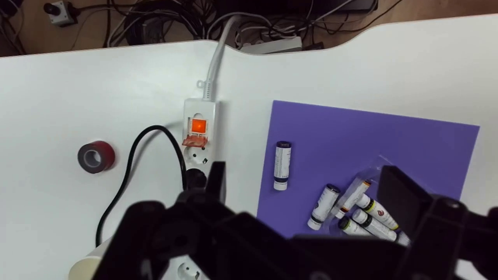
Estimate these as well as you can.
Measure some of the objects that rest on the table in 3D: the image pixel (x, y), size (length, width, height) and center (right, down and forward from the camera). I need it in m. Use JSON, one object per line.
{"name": "red tape roll", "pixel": [97, 156], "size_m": [0.053, 0.049, 0.023], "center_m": [-0.255, 0.028, 0.482]}

